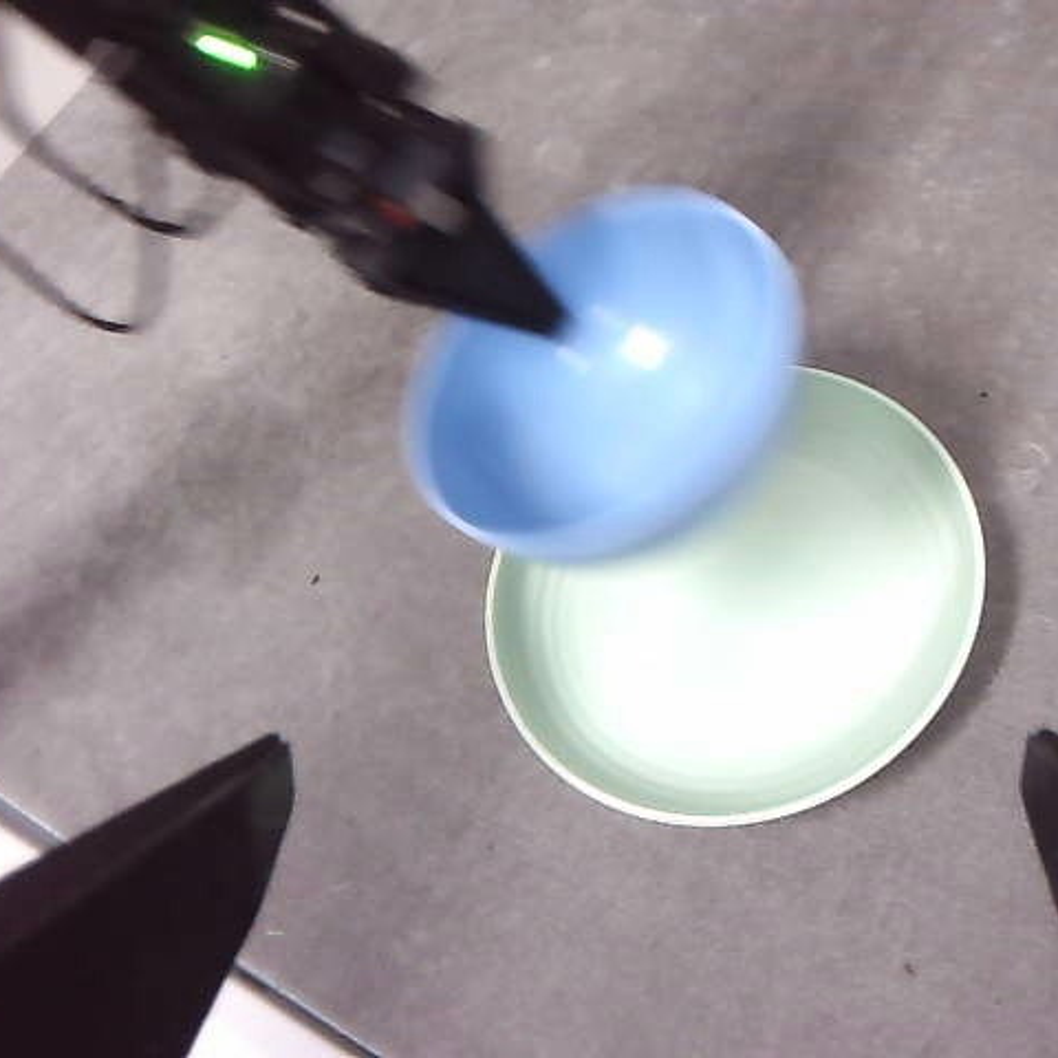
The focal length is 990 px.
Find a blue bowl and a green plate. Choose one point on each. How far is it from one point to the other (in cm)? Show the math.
Blue bowl: at (574, 446), depth ≈ 36.6 cm
Green plate: at (719, 677), depth ≈ 39.2 cm
Gap in the image plane ≈ 10.5 cm
Depth gap = 39.2 − 36.6 = 2.6 cm
Total distance = √(gap in the image plane² + depth gap²) = √(10.5² + 2.6²) = 10.8 cm
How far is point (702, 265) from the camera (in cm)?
34.3
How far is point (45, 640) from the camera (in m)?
0.51
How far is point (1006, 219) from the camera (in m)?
0.46
